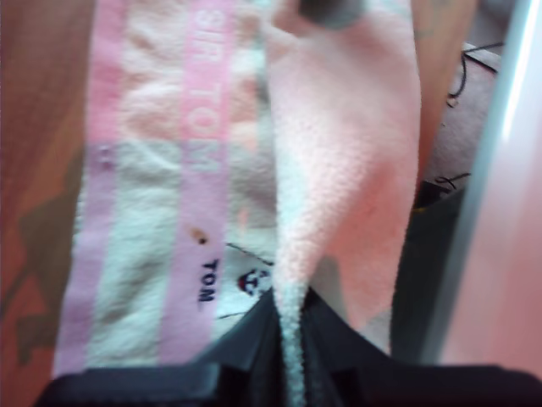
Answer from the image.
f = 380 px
farther target (point x=228, y=208, point x=230, y=349): Point x=228, y=208.
direct distance the small white label at x=246, y=284–point x=230, y=349: 86 mm.
the small white label at x=246, y=284 distance from viewpoint: 171 mm.
measured depth of point x=49, y=223: 178 mm.
